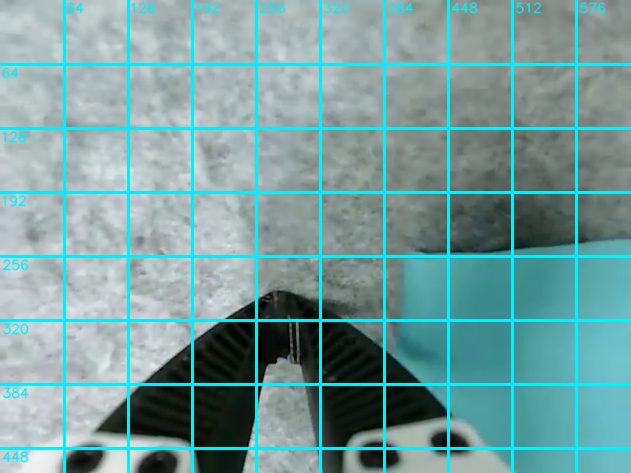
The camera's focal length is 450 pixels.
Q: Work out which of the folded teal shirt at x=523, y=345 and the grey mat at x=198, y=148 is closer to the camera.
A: the grey mat
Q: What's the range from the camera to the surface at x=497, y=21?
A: about 8.9 cm
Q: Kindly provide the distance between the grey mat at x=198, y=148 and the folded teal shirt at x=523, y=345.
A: about 9.9 cm
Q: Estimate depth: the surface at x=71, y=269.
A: about 11.1 cm
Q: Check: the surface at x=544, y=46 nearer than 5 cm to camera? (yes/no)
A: no
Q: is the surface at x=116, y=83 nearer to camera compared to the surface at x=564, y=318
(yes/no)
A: yes
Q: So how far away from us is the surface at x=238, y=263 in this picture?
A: about 11.1 cm
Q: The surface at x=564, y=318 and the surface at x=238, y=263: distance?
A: about 8.6 cm
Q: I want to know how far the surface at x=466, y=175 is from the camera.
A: about 10.2 cm
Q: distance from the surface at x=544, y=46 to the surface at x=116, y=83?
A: about 8.7 cm
